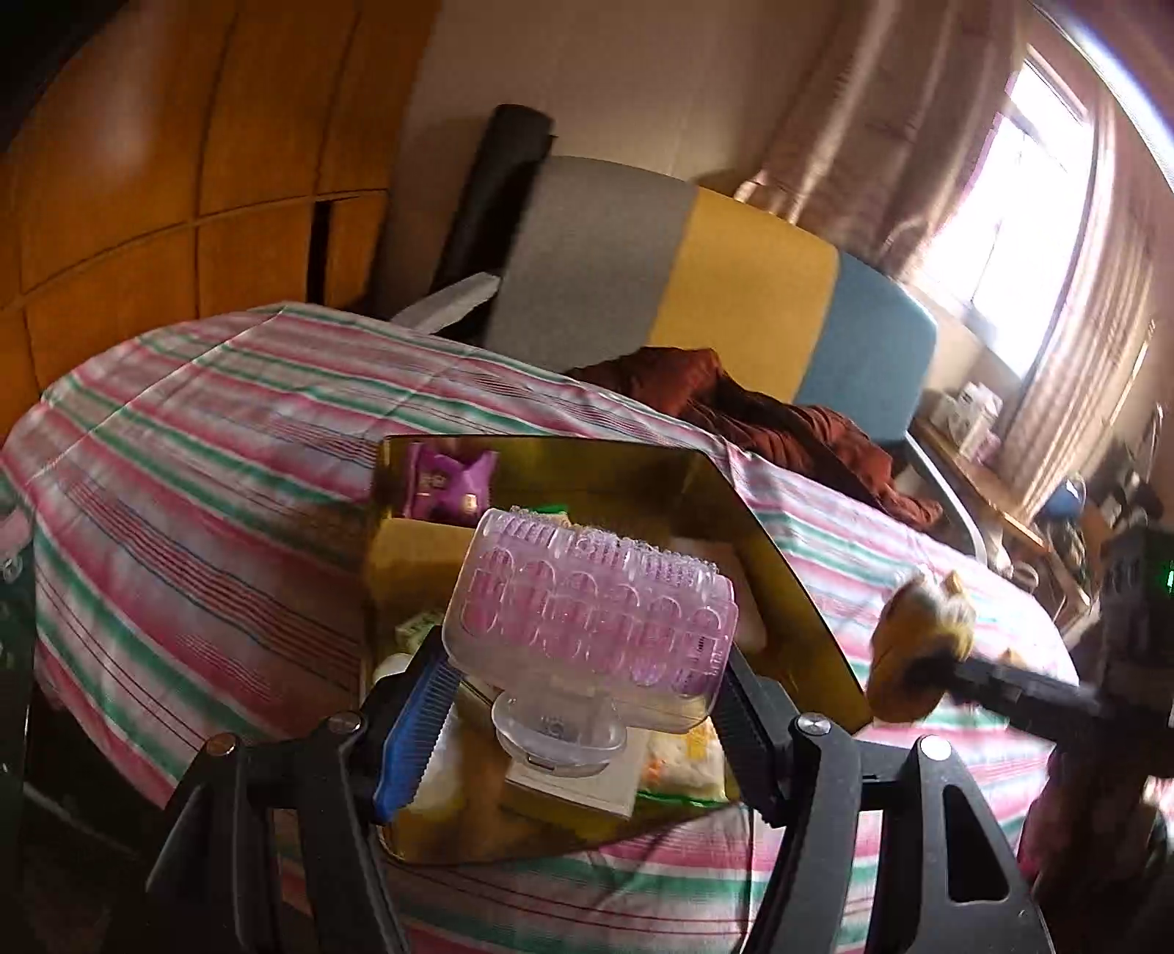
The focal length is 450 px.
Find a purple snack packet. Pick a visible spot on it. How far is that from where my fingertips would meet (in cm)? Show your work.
Where the fingertips would meet: pixel (576, 630), depth ≈ 13.1 cm
Purple snack packet: pixel (446, 492), depth ≈ 31.1 cm
Forward = object depth − fingertip depth = 31.1 − 13.1 = 18.0 cm
Right of the fingertips ≈ -9.3 cm
Down from the fingertips ≈ -4.9 cm
Straight-line distance = √(forward² + right² + down²) = √(18.0² + (-9.3)² + (-4.9)²) = 20.8 cm
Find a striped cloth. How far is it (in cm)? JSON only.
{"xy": [193, 475], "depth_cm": 28.2}
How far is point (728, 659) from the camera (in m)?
0.10
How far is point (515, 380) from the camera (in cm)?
52.1
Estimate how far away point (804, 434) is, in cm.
63.9
